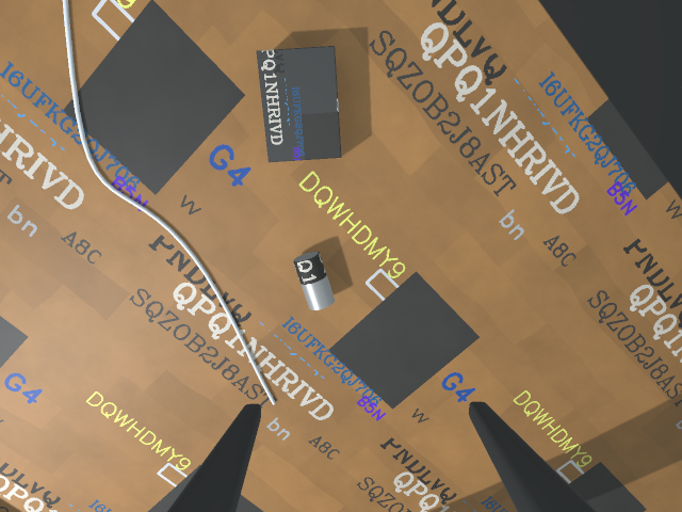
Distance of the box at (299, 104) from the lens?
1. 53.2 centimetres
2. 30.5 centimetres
2
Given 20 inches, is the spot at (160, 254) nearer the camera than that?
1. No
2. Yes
2
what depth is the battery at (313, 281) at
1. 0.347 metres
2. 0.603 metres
1
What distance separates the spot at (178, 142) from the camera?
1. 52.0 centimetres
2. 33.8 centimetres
2
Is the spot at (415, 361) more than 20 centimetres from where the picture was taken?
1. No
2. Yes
2
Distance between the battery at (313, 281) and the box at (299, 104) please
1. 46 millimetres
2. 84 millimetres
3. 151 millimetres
3
